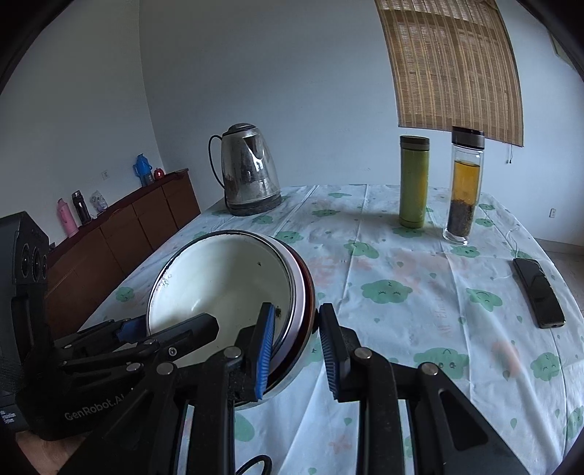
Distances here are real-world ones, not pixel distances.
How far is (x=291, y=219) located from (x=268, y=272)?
380mm

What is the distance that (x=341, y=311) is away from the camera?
0.908ft

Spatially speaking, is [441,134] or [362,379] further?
[441,134]

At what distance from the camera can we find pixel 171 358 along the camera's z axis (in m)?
0.098

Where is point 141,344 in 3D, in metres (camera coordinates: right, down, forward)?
(-0.079, 0.048, 0.088)

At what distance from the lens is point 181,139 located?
6.552 feet

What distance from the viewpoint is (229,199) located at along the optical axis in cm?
61.5

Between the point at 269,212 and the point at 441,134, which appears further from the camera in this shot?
the point at 441,134

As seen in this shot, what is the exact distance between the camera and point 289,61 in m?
1.275

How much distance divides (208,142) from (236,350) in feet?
7.625

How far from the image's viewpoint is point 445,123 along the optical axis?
3.940 ft

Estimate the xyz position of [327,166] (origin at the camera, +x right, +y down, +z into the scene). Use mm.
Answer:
(267, -694, 1719)

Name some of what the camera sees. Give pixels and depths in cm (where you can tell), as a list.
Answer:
- brown sideboard (120,237): 152.8 cm
- dark phone (539,292)
- green flask (415,181): 37.1 cm
- steel kettle (250,170): 55.7 cm

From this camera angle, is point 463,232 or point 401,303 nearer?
point 401,303

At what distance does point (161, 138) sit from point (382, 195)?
8.640 feet

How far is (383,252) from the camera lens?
36.5cm

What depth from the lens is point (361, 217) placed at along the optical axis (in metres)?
0.481

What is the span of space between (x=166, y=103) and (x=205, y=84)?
625mm
